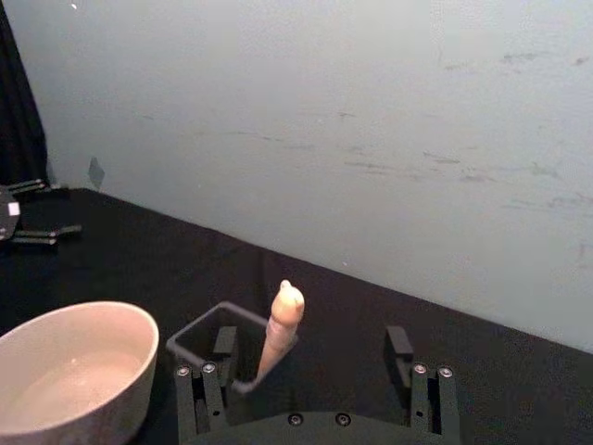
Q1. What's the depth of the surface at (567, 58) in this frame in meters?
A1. 0.319 metres.

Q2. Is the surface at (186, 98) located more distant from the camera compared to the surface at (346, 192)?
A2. Yes.

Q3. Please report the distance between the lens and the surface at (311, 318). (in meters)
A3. 0.425 metres.

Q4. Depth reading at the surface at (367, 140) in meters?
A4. 0.445 metres.

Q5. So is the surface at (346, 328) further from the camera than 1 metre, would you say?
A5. No.

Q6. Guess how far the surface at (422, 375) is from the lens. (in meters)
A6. 0.134 metres.

